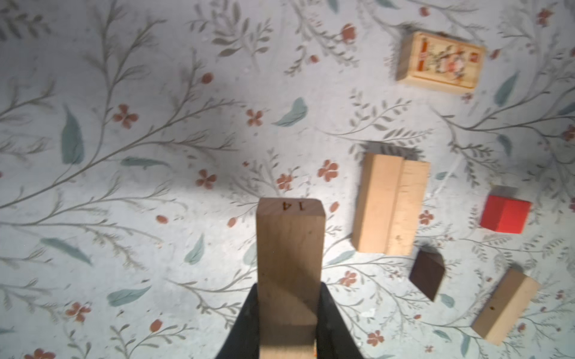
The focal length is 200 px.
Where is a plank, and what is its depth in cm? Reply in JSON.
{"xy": [290, 221], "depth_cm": 7.0}
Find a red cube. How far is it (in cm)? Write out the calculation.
Position in the image: (506, 212)
Edge pixels: (501, 232), (509, 198)
Size in pixels = sqrt((509 - 501)**2 + (232 - 198)**2) = 35 px
True size ~ 3.0 cm
Distance = focal length * true size / size in pixels = 200 * 3.0 / 35 = 17.1 cm
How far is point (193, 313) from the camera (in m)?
0.17
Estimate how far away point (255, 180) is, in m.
0.15
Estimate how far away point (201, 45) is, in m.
0.13
